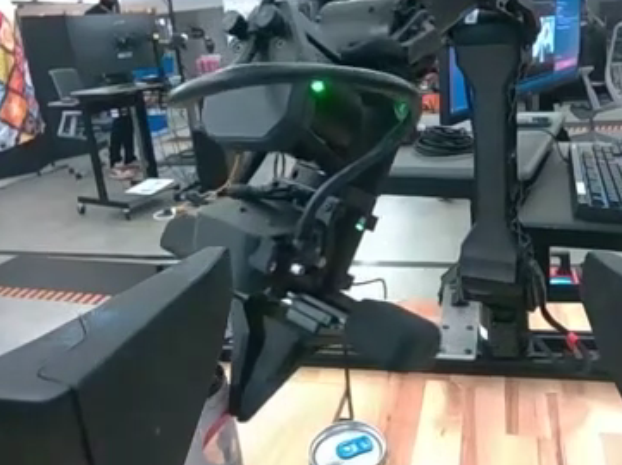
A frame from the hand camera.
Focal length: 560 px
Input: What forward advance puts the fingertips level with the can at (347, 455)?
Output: 18.1 cm.
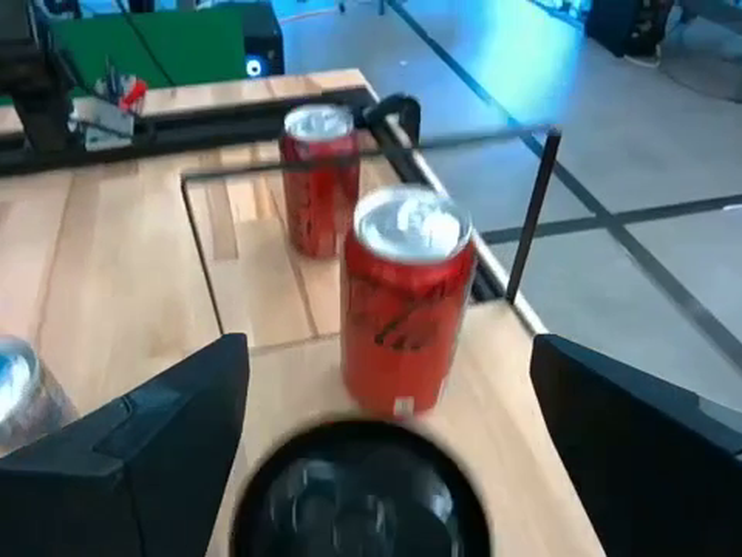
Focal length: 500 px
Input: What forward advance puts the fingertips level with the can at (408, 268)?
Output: 10.8 cm.
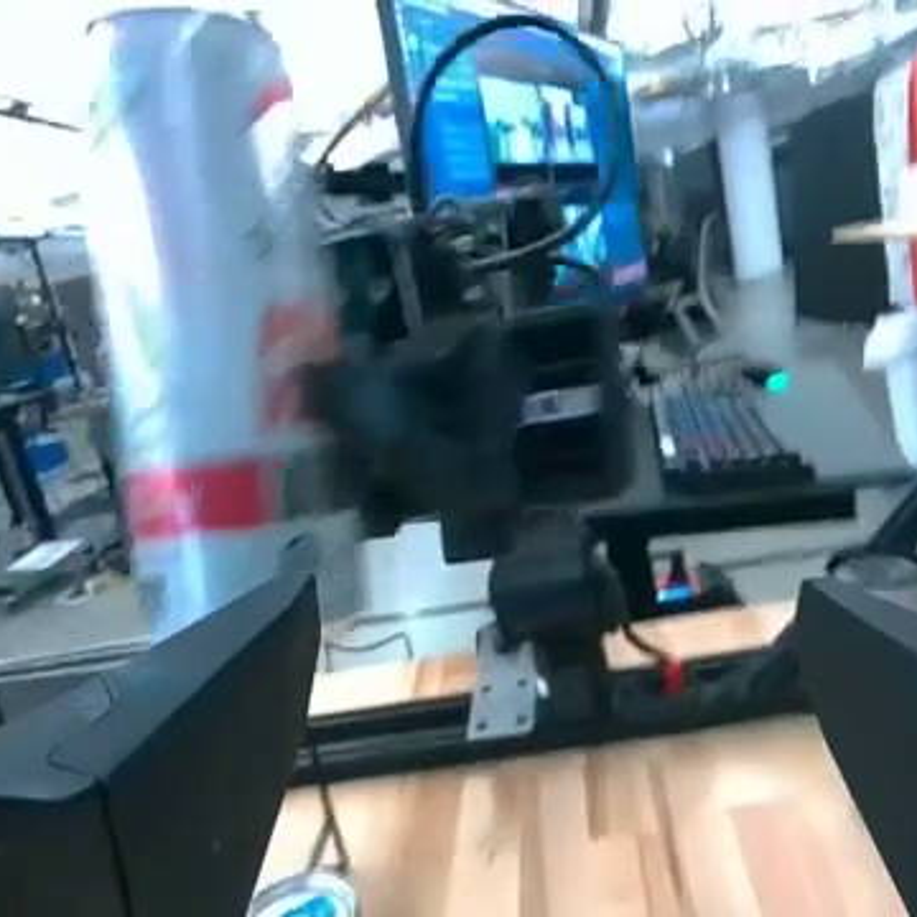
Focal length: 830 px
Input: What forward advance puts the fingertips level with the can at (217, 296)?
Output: 9.7 cm.
